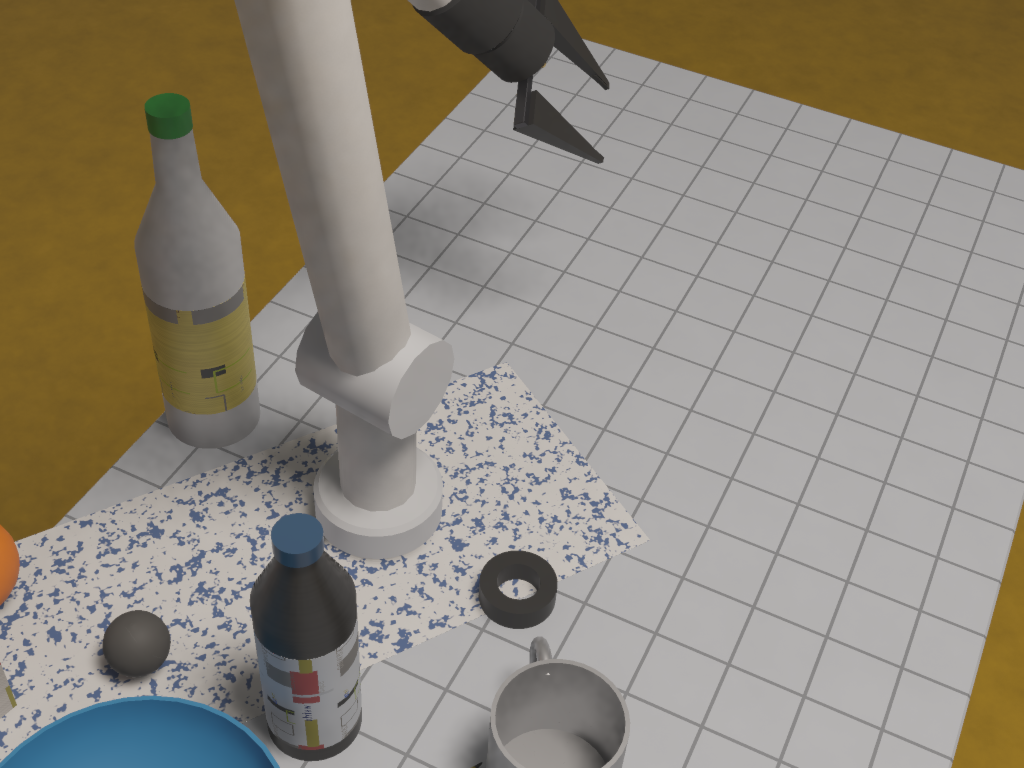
Q1. Give me the depth of the point at [243, 581].
A1. It's roughly 38.7 inches from the lens.

Q2. What's the distance from my viewpoint to the point at [127, 547]?
A2. Roughly 39.4 inches.

Q3. How far apart are the mug at [557, 716] and the point at [328, 9] in real space, point to point?
A3. Just about 19.3 inches.

Q4. Can you tell how far the mug at [557, 716] is from the camera?
A4. That's 35.2 inches.

Q5. 80 inches — is the bottle at [194, 291] closer than that to the camera? True or false?
A5. True

Q6. whats closer to the camera the ball at [136, 643] or the point at [328, 9]
A6. The point at [328, 9] sits closer.

Q7. I'm checking: the point at [561, 760] further than 60 inches from the camera? True or false?
A7. False

